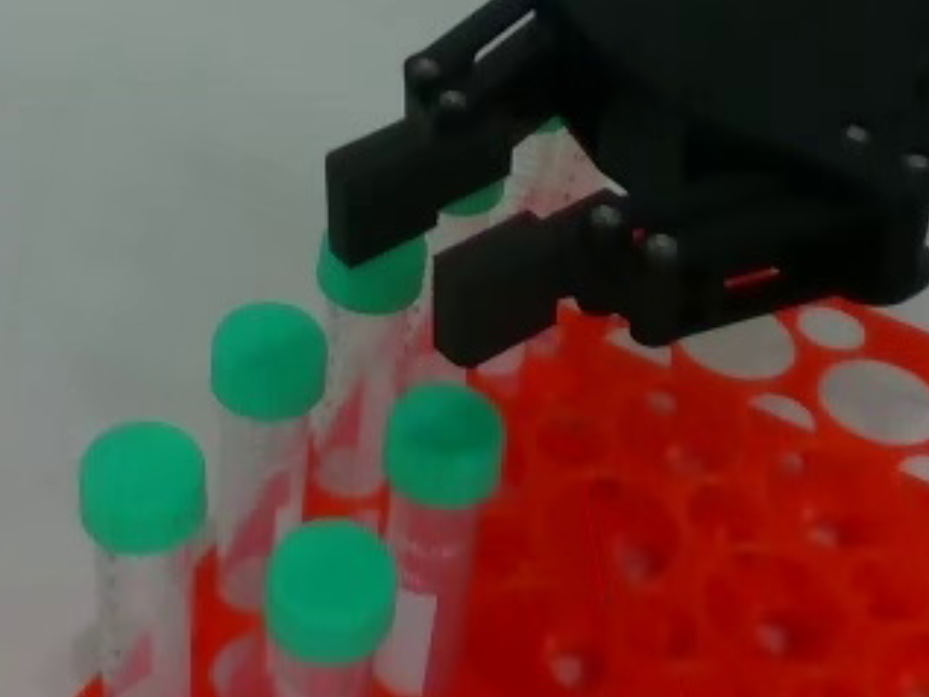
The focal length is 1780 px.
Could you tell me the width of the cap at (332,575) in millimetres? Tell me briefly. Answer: 20 mm wide.
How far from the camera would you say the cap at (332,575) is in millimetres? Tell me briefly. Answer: Around 279 mm.
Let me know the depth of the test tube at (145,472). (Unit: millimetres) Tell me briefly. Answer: 292 mm or so.
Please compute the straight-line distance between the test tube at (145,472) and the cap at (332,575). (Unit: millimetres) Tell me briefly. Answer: Looks like 36 mm.
